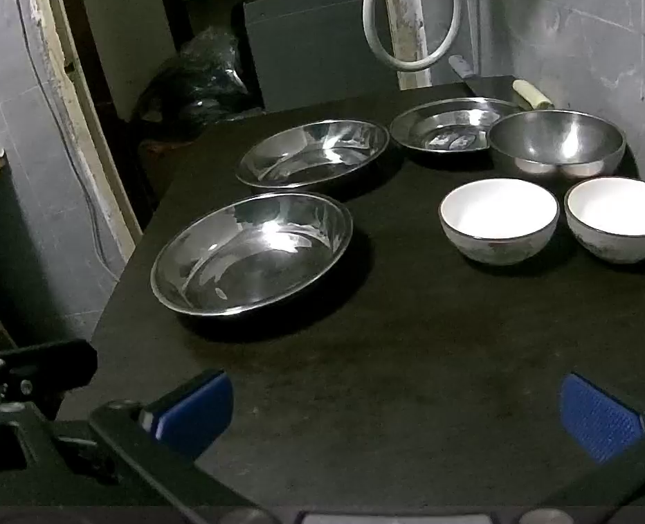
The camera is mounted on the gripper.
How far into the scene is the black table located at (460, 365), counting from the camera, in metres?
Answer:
Somewhere near 0.297 metres.
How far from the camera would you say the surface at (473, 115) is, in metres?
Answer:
Maybe 0.582 metres.
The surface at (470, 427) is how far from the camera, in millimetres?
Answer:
It's about 259 millimetres away.
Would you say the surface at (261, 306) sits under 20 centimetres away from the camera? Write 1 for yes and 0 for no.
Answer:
0
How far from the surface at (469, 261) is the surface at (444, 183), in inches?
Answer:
It's about 5.1 inches.
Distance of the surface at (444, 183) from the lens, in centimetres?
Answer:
48.2 centimetres, roughly.
